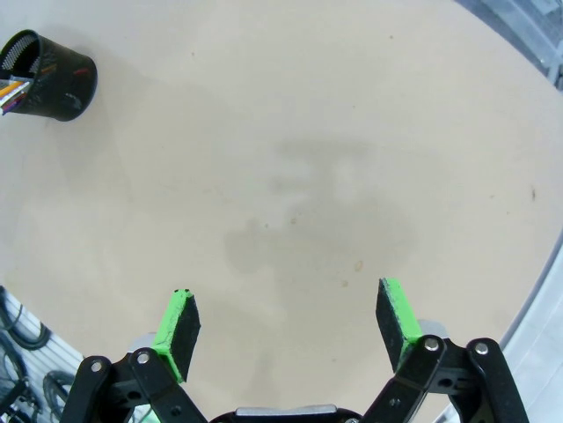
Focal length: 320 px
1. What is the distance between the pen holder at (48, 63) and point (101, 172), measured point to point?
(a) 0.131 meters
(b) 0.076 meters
a
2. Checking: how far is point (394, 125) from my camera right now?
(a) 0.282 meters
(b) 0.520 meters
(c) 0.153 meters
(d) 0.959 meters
a
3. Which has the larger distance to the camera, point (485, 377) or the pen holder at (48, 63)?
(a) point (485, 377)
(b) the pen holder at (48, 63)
b
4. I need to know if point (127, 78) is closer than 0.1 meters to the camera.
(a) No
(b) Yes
a
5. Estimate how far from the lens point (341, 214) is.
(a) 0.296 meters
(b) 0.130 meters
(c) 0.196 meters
a
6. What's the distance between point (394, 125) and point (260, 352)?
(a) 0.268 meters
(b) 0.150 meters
a
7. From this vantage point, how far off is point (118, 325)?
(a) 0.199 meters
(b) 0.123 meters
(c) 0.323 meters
c
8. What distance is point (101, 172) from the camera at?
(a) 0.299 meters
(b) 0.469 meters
a
